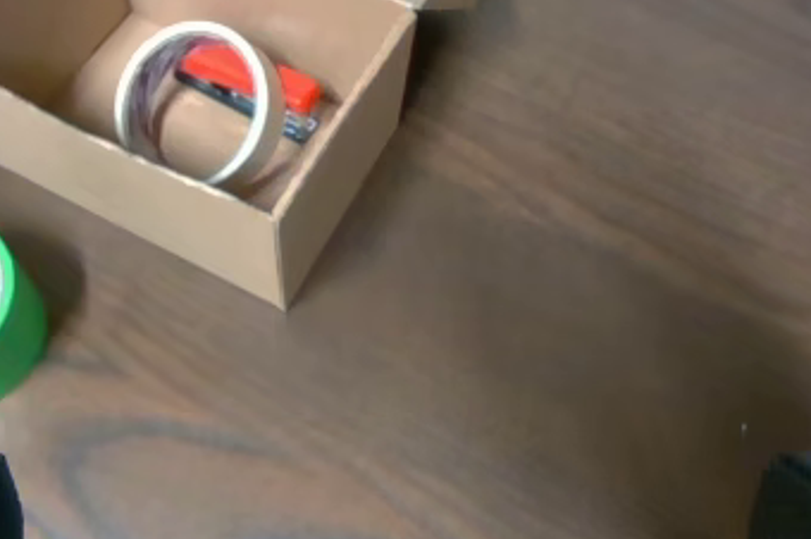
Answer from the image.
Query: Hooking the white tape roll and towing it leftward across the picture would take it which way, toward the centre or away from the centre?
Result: Away from the centre
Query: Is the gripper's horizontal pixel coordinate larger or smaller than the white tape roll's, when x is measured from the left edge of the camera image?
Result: Larger
